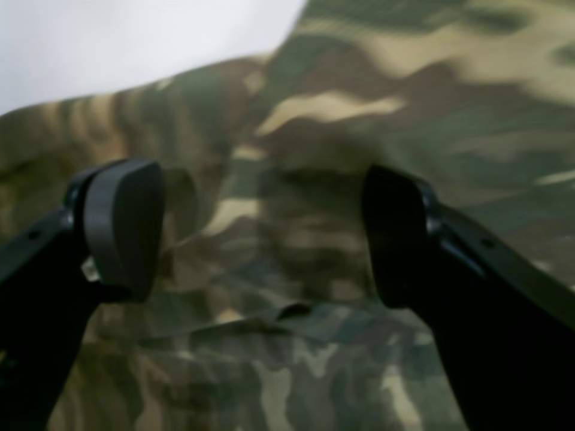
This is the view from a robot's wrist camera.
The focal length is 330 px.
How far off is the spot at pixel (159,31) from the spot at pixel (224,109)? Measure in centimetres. 5.9 centimeters
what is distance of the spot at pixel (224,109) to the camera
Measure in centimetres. 11.3 centimeters
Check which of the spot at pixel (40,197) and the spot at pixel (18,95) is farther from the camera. The spot at pixel (18,95)
